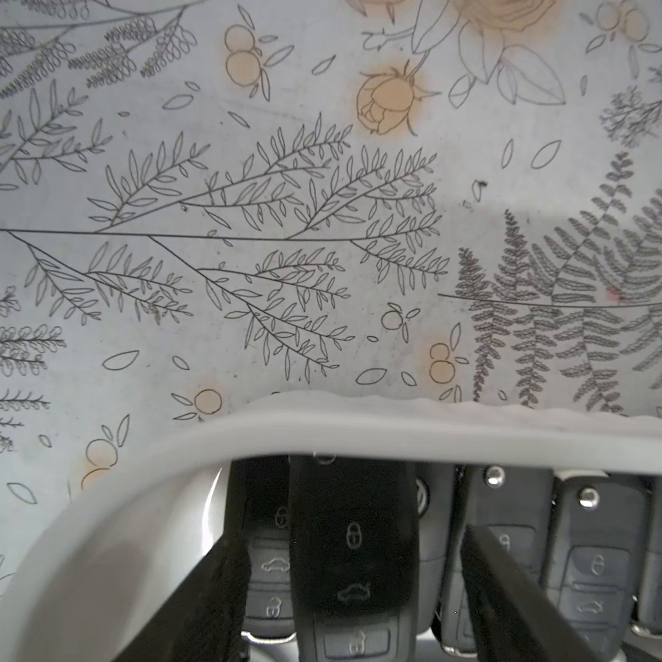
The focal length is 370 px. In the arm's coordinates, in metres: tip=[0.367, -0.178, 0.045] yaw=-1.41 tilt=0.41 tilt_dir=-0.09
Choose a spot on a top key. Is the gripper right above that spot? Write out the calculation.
Top key: pixel (352, 545)
Spot straight below the gripper: (349, 544)
Offset right in the image ≈ 0.000 m
Offset up in the image ≈ 0.003 m
Image right, in the arm's axes = (cos(yaw), sin(yaw)) = (cos(-1.41), sin(-1.41)) = (0.160, -0.987)
Image up, in the arm's axes = (-sin(yaw), cos(yaw)) = (0.987, 0.160)
Move = offset right × image right + offset up × image up = 0.000 × (0.160, -0.987) + 0.003 × (0.987, 0.160) = (0.003, 0.000) m
Goal = tip + move = (0.367, -0.178) + (0.003, 0.000) = (0.370, -0.178) m
Distance to move = √(0.003² + 0.000²) = 0.003 m
Lined up (within 0.02 m)? 0.003 < 0.02, so yes
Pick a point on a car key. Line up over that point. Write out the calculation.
Car key: pixel (352, 510)
Spot straight below the gripper: (349, 544)
Offset right in the image ≈ 0.001 m
Offset up in the image ≈ 0.010 m
Image right, in the arm's axes = (cos(yaw), sin(yaw)) = (cos(-1.41), sin(-1.41)) = (0.160, -0.987)
Image up, in the arm's axes = (-sin(yaw), cos(yaw)) = (0.987, 0.160)
Move = offset right × image right + offset up × image up = 0.001 × (0.160, -0.987) + 0.010 × (0.987, 0.160) = (0.010, 0.001) m
Goal = tip + move = (0.367, -0.178) + (0.010, 0.001) = (0.377, -0.177) m
Distance to move = √(0.010² + 0.001²) = 0.010 m
Lined up before moving (within 0.02 m)? 0.010 < 0.02, so yes
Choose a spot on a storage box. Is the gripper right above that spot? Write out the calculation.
Storage box: pixel (443, 439)
Spot straight below the gripper: (349, 544)
Offset right in the image ≈ 0.012 m
Offset up in the image ≈ 0.037 m
Image right, in the arm's axes = (cos(yaw), sin(yaw)) = (cos(-1.41), sin(-1.41)) = (0.160, -0.987)
Image up, in the arm's axes = (-sin(yaw), cos(yaw)) = (0.987, 0.160)
Move = offset right × image right + offset up × image up = 0.012 × (0.160, -0.987) + 0.037 × (0.987, 0.160) = (0.038, -0.006) m
Goal = tip + move = (0.367, -0.178) + (0.038, -0.006) = (0.405, -0.184) m
Distance to move = √(0.038² + (-0.006)²) = 0.038 m
Lined up (within 0.02 m)? 0.038 ≥ 0.02, so no
